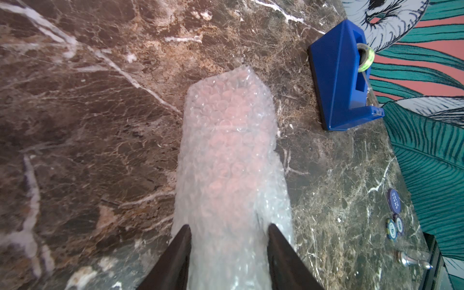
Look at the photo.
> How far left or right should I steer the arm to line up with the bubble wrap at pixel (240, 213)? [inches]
0.3 inches to the right
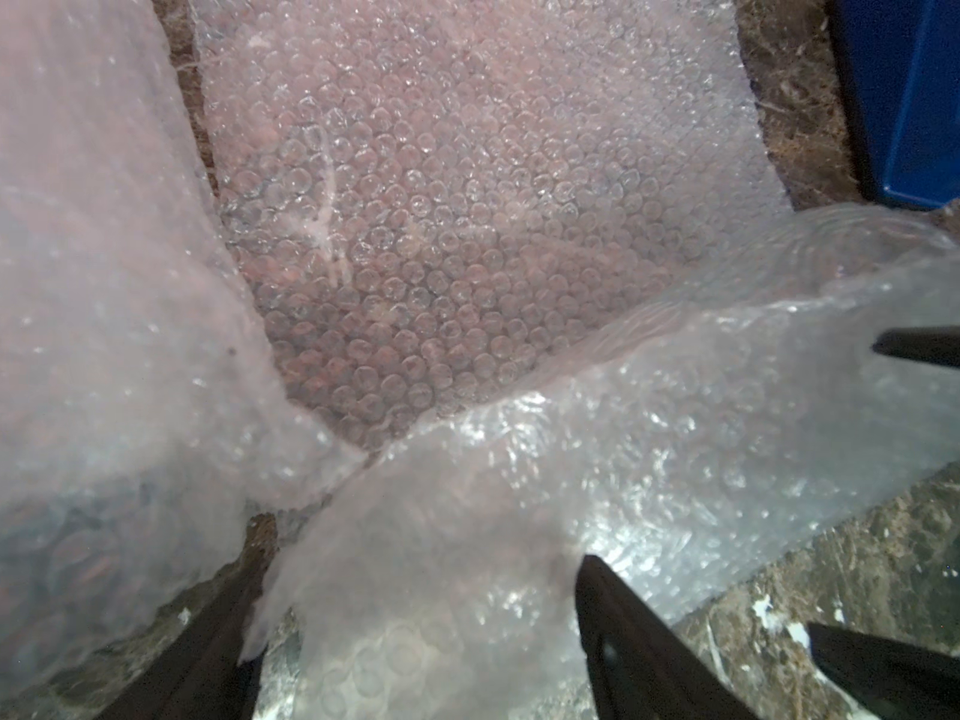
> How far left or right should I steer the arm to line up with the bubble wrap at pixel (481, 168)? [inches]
1.1 inches to the right
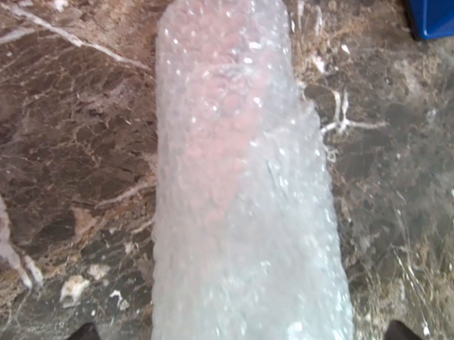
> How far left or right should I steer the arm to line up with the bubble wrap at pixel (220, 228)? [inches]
0.3 inches to the left
